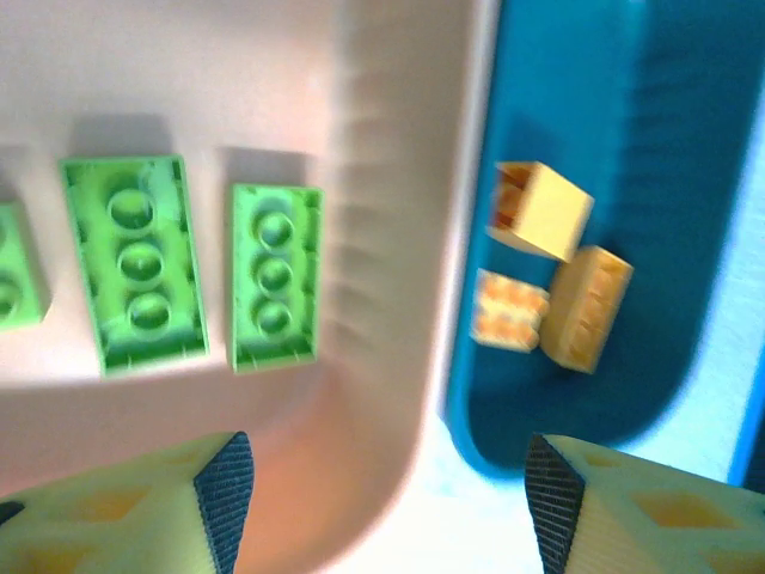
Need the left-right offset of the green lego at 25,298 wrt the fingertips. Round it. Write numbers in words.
Left: ten centimetres.
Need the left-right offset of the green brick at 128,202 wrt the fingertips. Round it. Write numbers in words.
Left: eight centimetres.
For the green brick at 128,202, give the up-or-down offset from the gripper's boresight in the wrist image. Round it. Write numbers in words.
Up: three centimetres.
